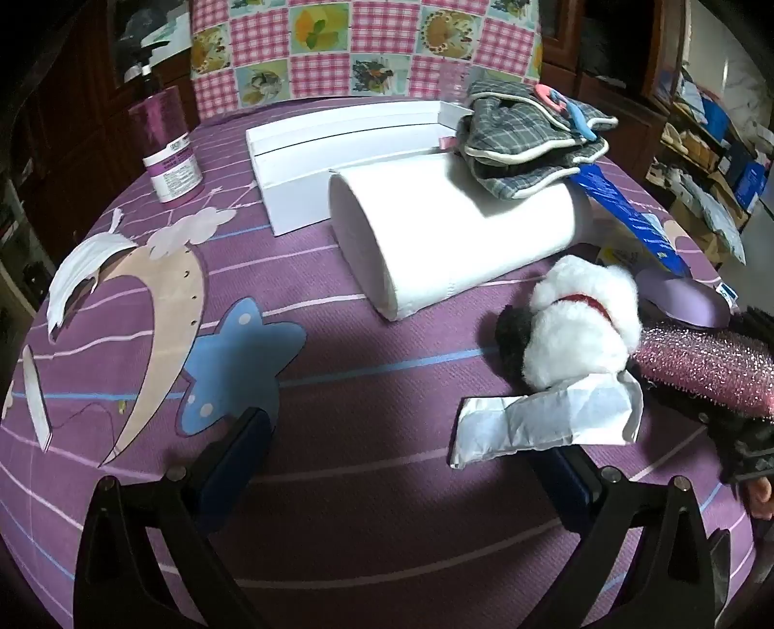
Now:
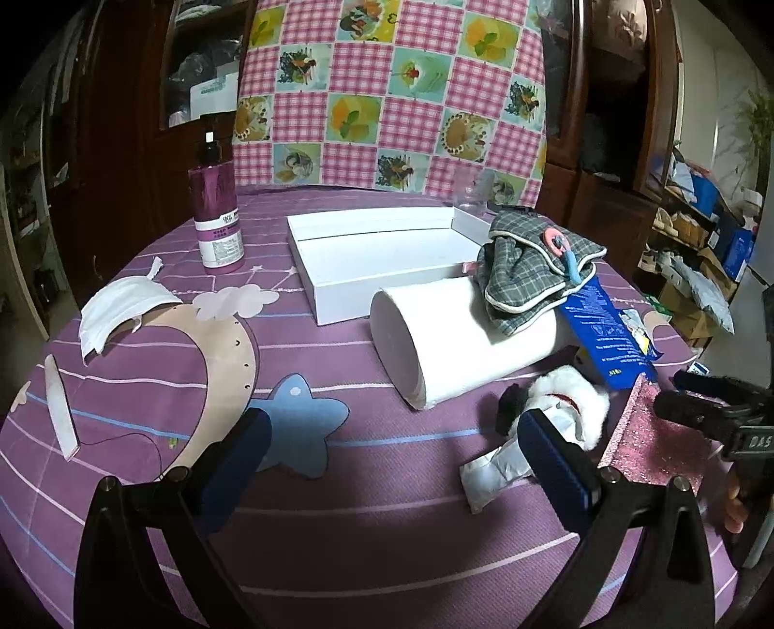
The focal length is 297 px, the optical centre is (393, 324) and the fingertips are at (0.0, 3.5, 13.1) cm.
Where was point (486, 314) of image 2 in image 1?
[472, 178]
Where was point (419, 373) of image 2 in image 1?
[384, 271]
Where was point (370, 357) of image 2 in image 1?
[336, 264]
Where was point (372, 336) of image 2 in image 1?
[336, 237]
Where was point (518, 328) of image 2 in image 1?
[520, 191]
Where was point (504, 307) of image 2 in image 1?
[494, 157]
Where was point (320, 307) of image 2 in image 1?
[272, 213]
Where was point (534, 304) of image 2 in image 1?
[536, 156]
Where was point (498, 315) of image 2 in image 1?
[488, 174]
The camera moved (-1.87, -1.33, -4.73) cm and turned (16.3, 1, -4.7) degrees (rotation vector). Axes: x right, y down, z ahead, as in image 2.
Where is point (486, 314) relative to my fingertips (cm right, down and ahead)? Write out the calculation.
In image 1: (472, 178)
Lens distortion: too large to triangulate
Depth ≈ 17.9 cm
Right of the camera ≈ 5.8 cm
Down from the camera ≈ -0.6 cm
Offset = (right, down, depth) - fingertips = (5.8, -0.6, 17.9) - (0.0, 3.5, 13.1) = (5.8, -4.1, 4.8) cm
Would closing now pinch that exact spot? no
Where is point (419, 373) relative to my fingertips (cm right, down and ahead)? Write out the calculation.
In image 1: (384, 271)
Lens distortion: small
Without the rotation = (384, 271) rotated by (-16.3, -1, 4.7) degrees = (380, 355)
Parallax in x = 380 - 419 = -39 px
Pixels from centre = 380 - 393 = -13 px
Depth = (focal length × move right - pixels from centre × move ahead) / parallax = (297 × (-1.87) - (-13) × (-4.73)) / (-39) = (-555.39 - 61.49) / (-39) = -616.88 / (-39) = 15.8 cm
Right of the camera = (x - centre x) × depth / focal length = (419 - 393) × 15.8 / 297 = 1.4 cm
Down from the camera = (y - centre y) × depth / focal length = (373 - 324) × 15.8 / 297 = 2.6 cm
Offset = (right, down, depth) - fingertips = (1.4, 2.6, 15.8) - (0.0, 3.5, 13.1) = (1.4, -0.9, 2.7) cm
Would closing now pinch that exact spot? no
